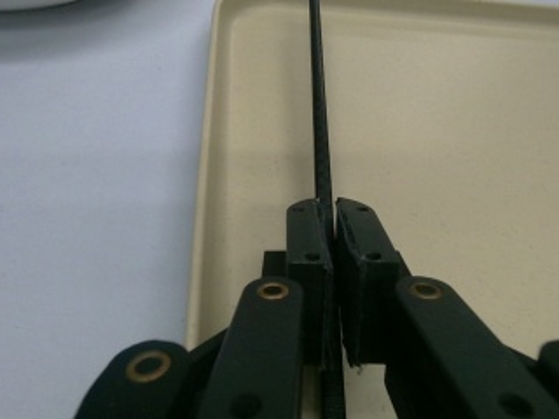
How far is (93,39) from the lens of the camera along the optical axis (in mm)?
172

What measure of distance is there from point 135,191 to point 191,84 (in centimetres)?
6.0

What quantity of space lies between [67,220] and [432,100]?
0.153 metres

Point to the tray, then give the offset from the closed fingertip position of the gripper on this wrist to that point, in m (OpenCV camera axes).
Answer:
[484, 157], offset (0.070, -0.027, 0.038)

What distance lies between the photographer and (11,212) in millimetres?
115

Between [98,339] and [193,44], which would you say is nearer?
[98,339]

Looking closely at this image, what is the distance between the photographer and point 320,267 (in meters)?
0.073

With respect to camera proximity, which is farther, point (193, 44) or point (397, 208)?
point (193, 44)

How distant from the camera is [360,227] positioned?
84 millimetres

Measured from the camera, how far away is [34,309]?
0.099 meters

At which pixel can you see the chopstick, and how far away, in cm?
(320, 105), 14.4 cm

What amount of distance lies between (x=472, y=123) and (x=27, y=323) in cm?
17.6

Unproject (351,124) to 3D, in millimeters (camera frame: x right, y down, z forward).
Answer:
(29, -34, 152)

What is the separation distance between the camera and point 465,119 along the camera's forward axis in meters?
0.164

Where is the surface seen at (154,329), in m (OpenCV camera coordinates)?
(-0.033, 0.032, 0.100)

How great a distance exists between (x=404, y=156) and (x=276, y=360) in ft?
0.372

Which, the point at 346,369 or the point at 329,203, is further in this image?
the point at 329,203

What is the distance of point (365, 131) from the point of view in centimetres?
15.1

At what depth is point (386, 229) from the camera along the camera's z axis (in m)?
0.123
